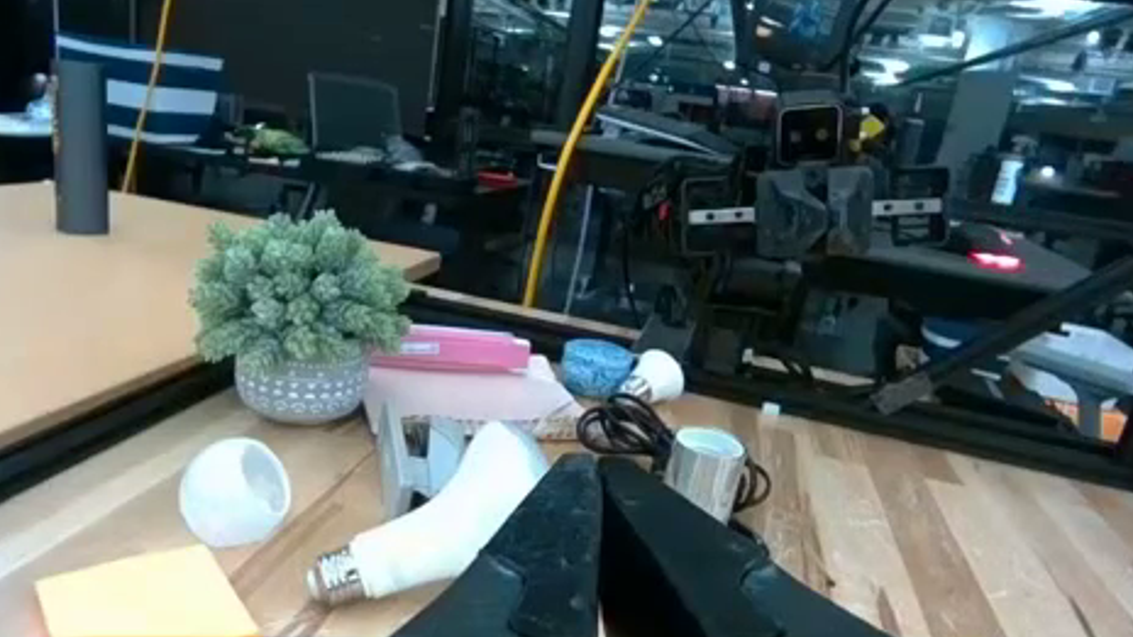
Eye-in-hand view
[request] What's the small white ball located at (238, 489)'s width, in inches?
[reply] 2.4
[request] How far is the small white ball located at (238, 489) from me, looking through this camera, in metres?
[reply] 0.408
